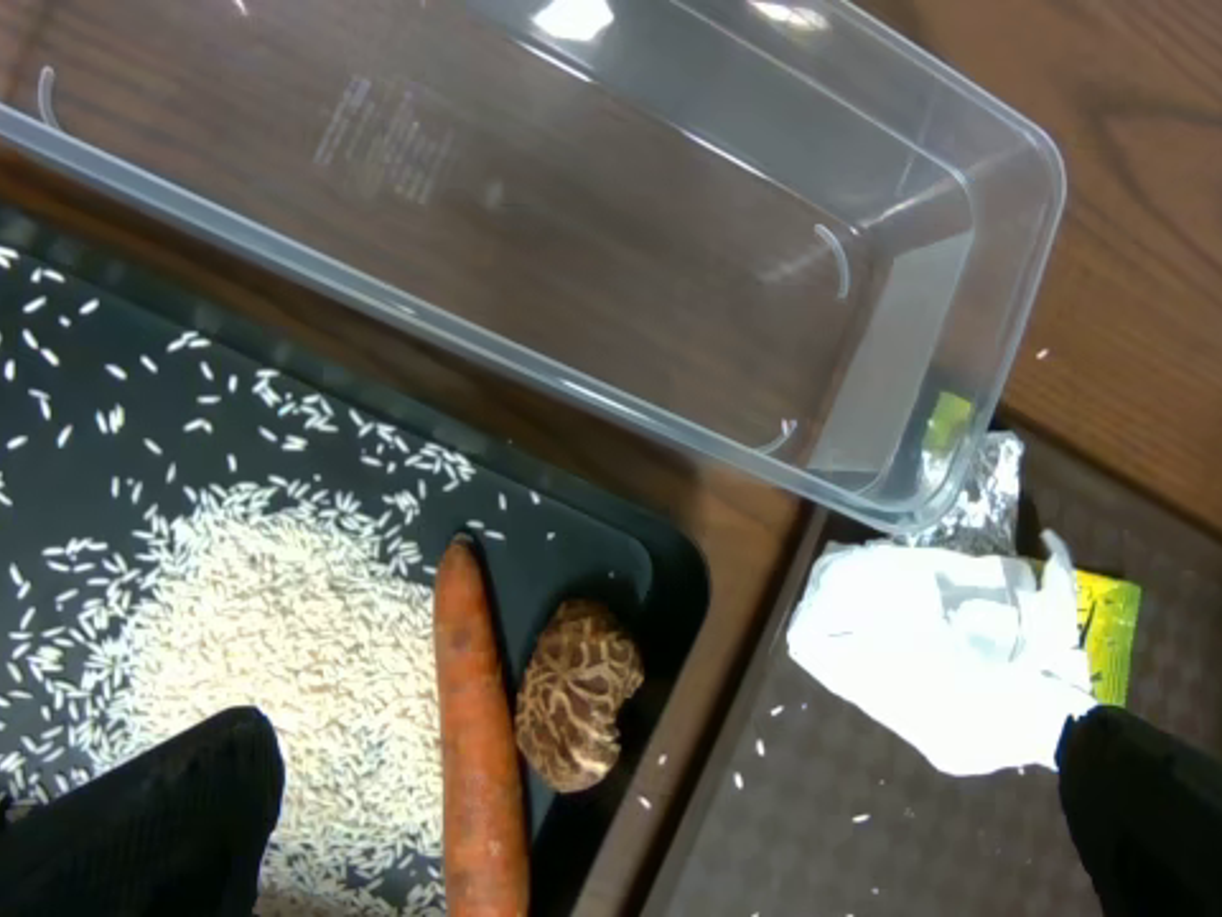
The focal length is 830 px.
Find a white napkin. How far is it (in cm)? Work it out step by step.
Pixel: (933, 635)
Edges: (802, 666), (1081, 650)
Span in pixels = sqrt((1081 - 802)**2 + (666 - 650)**2) = 279 px
Physical span ~ 10.8 cm
Depth = focal length * physical span / span in pixels = 830 * 10.8 / 279 = 32.1 cm
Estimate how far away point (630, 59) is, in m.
0.29
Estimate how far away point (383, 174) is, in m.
0.29
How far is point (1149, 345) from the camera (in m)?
0.38
